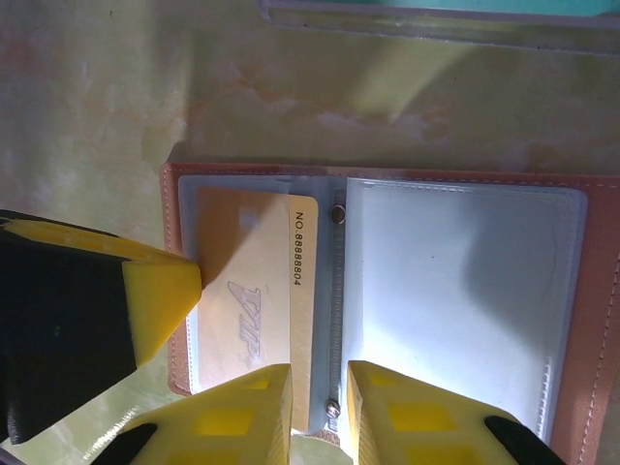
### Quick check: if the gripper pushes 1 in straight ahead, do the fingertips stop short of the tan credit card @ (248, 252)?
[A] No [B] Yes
B

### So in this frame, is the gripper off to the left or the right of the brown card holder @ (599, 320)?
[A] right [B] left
B

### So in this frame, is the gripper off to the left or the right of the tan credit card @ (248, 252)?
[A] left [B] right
B

